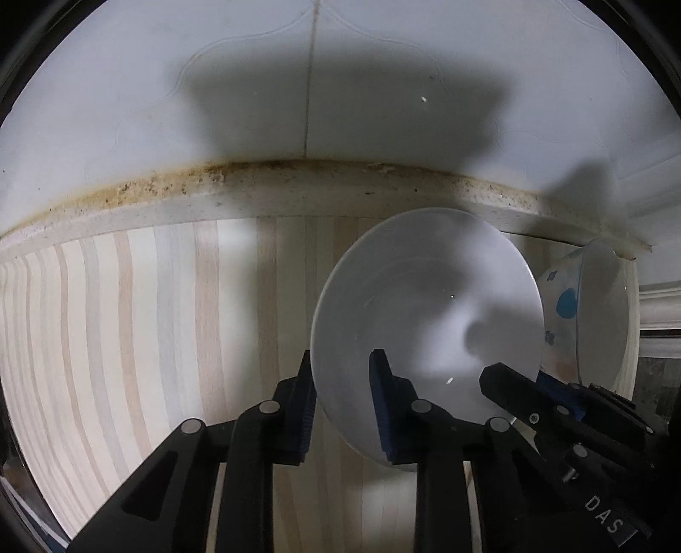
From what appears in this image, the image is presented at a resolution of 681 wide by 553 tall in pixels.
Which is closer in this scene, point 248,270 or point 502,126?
point 502,126

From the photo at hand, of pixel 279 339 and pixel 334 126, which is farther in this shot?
pixel 279 339

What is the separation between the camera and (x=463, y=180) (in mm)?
137

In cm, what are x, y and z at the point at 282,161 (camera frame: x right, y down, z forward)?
(-3.2, -6.8, 12.5)

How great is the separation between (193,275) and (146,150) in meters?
0.082

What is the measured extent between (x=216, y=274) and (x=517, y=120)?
0.188 m

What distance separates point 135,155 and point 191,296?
0.307 feet

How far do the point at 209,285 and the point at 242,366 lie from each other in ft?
0.172

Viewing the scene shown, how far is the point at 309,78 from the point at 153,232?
13.4cm

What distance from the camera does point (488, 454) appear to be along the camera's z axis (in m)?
0.052

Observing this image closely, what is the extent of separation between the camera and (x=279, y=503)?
0.136 m

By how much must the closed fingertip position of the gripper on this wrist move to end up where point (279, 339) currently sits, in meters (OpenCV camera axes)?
(-0.036, -0.005, 0.016)

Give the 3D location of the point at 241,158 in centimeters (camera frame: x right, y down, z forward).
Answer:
(-5.4, -6.9, 12.0)

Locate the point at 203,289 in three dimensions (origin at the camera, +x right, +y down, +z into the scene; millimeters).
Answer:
(-84, 1, 141)

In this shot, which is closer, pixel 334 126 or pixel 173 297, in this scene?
pixel 334 126

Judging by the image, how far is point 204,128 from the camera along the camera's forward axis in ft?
0.314

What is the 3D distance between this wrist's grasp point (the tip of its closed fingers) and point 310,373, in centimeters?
3.7

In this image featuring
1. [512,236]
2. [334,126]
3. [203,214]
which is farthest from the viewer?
[512,236]

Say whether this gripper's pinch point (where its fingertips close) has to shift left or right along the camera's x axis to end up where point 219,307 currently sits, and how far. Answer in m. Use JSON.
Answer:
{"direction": "left", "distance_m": 0.073}

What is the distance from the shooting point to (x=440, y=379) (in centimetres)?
14.2

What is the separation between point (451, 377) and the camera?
0.465 ft

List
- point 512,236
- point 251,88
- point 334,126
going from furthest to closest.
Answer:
point 512,236 > point 334,126 > point 251,88

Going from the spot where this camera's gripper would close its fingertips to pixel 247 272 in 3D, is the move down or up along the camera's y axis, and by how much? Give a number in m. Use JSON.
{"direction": "up", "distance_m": 0.044}

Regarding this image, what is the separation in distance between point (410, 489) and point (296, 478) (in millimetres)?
89

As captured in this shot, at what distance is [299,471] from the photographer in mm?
142

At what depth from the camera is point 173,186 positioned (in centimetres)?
11.7

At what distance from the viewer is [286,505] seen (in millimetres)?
137
